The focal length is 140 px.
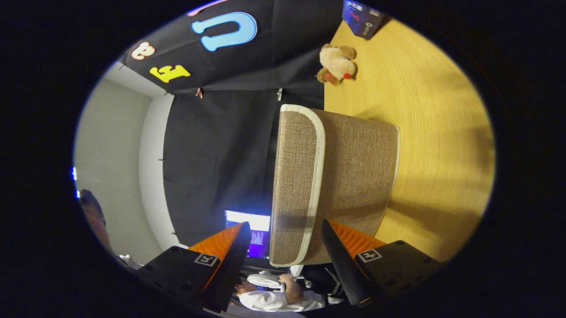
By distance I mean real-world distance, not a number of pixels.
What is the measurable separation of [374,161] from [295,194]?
0.122 meters

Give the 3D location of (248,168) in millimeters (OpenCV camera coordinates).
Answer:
(-288, 35, 1047)

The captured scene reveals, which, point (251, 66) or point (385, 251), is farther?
point (251, 66)

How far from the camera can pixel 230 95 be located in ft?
3.290

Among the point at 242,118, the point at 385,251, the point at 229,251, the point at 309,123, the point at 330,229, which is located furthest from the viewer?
the point at 242,118

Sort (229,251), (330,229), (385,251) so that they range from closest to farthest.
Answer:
1. (385,251)
2. (229,251)
3. (330,229)

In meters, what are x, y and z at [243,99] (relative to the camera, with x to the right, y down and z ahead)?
(-0.345, -0.589, 0.999)

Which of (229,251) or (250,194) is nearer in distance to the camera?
(229,251)

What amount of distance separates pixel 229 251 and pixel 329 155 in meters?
0.152

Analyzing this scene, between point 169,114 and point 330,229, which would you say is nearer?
point 330,229

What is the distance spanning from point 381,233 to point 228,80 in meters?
1.327

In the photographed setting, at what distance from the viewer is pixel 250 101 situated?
0.997 meters

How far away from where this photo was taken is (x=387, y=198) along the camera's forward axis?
0.186 metres

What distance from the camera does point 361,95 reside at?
28.1cm

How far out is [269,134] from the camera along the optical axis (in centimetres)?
101.3

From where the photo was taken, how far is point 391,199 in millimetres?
184

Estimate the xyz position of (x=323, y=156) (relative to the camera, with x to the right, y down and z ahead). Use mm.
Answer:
(41, -11, 161)

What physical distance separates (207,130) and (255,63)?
703mm

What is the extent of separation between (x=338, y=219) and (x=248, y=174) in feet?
3.091

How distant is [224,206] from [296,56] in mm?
1356

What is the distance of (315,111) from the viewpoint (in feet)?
0.521

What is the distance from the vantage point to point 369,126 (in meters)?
0.169

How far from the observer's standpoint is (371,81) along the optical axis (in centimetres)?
22.6
